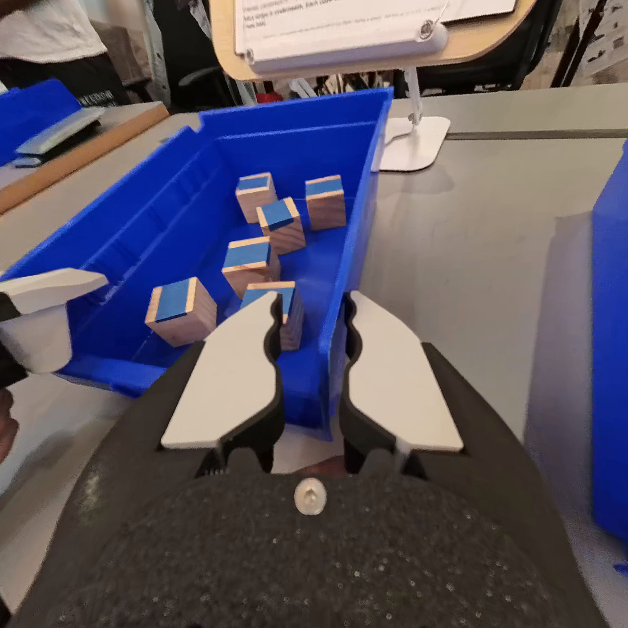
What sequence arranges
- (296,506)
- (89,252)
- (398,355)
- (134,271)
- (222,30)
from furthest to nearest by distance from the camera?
(222,30) → (134,271) → (89,252) → (398,355) → (296,506)

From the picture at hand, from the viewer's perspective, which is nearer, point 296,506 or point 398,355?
point 296,506

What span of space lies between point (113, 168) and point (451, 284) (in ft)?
2.304

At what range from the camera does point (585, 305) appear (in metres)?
0.190

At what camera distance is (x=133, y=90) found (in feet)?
4.523

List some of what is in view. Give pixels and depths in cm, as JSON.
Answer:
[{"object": "blue bin", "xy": [292, 146], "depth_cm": 28.9}, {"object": "cube", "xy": [292, 326], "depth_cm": 19.0}, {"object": "white sign stand", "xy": [411, 142], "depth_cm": 38.2}]

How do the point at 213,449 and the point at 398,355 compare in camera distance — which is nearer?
the point at 213,449

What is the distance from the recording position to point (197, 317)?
206mm

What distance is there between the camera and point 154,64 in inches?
55.06

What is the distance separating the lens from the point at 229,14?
309 mm

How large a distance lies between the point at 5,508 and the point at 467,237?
0.417 metres

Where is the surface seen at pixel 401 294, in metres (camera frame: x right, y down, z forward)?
(0.075, -0.017, 0.227)

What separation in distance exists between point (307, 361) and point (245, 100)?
1609 millimetres

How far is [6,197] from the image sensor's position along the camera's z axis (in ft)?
1.754

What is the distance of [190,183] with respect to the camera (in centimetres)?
27.9

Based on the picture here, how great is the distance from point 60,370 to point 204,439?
7.18 inches

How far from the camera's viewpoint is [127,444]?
0.201 ft

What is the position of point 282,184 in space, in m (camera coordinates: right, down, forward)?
(-0.039, -0.159, 0.324)
